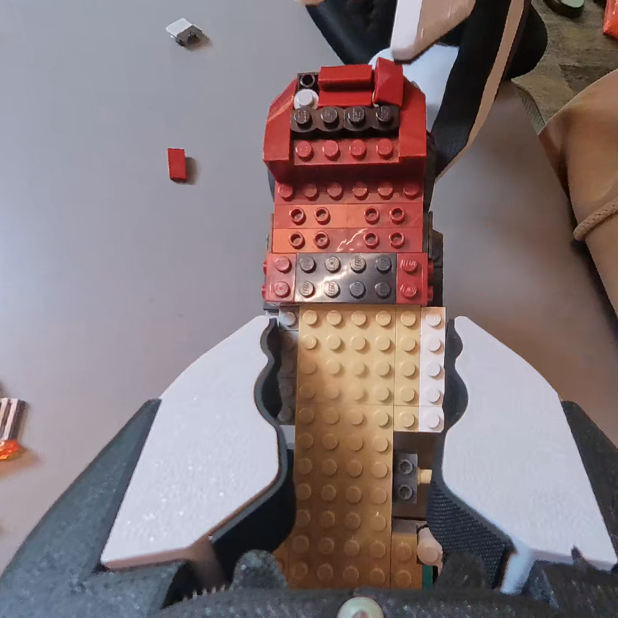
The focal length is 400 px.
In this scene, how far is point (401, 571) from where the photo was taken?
10.9cm

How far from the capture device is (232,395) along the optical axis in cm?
9.4

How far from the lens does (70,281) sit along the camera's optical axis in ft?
0.627

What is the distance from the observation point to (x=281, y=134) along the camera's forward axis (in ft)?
0.435

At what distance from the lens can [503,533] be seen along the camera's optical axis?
57mm

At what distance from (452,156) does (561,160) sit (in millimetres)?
186

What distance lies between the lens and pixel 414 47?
0.111 meters

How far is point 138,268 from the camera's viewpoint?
0.198 meters

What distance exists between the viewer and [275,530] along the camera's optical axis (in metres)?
0.072

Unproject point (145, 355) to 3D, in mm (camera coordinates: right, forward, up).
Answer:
(-68, 182, -21)

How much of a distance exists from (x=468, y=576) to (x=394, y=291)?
0.084 meters

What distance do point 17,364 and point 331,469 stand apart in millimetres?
134

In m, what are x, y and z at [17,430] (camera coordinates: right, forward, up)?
(-0.107, 0.164, -0.047)
